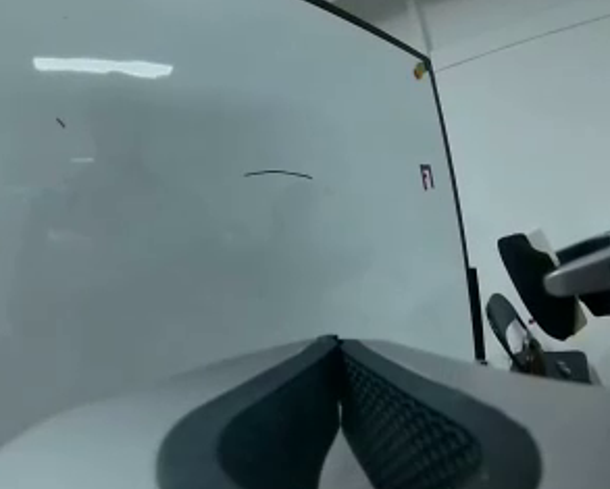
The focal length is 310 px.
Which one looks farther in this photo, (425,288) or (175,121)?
(425,288)

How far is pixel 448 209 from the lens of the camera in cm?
72.3

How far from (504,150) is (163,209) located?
1903 mm

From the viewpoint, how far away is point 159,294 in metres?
0.299

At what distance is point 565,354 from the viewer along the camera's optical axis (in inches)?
53.21

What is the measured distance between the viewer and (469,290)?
776 millimetres

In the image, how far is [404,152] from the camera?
606 millimetres

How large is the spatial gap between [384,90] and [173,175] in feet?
1.536

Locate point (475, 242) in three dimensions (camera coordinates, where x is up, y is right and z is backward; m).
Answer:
(-0.014, 1.038, -1.777)

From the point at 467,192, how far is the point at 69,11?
1993 mm

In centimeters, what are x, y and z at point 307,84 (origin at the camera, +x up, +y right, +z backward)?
(24.2, 0.1, -43.6)

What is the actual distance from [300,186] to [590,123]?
181.9 cm

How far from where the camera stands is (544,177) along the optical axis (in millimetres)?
1455

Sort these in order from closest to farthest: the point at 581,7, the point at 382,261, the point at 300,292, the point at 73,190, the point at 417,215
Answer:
the point at 73,190 < the point at 300,292 < the point at 382,261 < the point at 417,215 < the point at 581,7

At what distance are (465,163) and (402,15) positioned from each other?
1229mm

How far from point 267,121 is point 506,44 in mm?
1954

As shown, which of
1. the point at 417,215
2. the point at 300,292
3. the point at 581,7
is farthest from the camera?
the point at 581,7

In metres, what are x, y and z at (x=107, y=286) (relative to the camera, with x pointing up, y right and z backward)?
(-0.043, -0.179, -0.267)

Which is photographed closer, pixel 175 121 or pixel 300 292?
pixel 175 121

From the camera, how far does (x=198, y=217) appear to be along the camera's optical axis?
1.076 feet

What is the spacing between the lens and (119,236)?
27.6 cm

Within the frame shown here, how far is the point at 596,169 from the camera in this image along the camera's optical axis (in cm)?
125.0

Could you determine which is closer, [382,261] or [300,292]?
[300,292]
